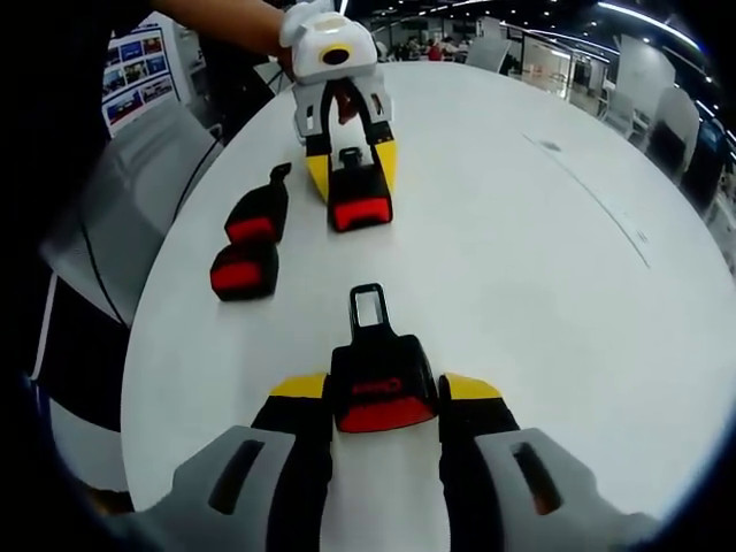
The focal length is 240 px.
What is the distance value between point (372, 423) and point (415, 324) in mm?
71

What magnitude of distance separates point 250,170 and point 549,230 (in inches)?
15.99

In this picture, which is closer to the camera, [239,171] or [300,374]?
[300,374]

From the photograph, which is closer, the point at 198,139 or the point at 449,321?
the point at 449,321

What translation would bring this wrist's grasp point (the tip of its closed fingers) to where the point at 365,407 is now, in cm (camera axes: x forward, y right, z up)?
(-2.9, -0.8, 0.1)

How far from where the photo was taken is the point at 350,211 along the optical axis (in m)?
0.191

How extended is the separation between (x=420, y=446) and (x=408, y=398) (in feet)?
0.130

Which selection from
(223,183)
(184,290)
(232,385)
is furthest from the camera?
(223,183)

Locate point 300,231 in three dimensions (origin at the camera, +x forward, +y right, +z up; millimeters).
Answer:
(215, -68, 36)

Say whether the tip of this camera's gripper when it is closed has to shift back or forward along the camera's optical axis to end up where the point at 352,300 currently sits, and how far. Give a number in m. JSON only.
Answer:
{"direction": "forward", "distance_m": 0.027}

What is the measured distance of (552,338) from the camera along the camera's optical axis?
0.424 feet

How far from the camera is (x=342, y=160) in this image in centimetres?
27.8

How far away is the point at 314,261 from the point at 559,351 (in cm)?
19.6

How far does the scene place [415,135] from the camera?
0.334m

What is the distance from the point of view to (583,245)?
0.174 metres

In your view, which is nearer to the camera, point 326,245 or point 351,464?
point 351,464

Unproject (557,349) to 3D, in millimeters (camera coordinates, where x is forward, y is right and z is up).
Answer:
(124, 123, -53)

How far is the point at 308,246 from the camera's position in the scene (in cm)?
20.2

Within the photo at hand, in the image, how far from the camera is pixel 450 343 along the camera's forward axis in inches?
5.51

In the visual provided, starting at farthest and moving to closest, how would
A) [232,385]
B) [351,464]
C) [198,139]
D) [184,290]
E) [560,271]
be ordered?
1. [198,139]
2. [184,290]
3. [560,271]
4. [232,385]
5. [351,464]

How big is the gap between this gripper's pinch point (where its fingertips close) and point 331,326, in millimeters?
51

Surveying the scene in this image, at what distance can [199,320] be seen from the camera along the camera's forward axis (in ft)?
0.541

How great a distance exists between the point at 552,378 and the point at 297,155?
1.305 feet

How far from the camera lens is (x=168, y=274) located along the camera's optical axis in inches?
8.07

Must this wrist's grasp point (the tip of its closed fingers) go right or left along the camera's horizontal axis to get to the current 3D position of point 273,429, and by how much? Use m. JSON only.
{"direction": "left", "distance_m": 0.037}

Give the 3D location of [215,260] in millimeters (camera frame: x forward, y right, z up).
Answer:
(160, -124, 8)

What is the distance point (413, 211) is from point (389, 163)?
52 mm
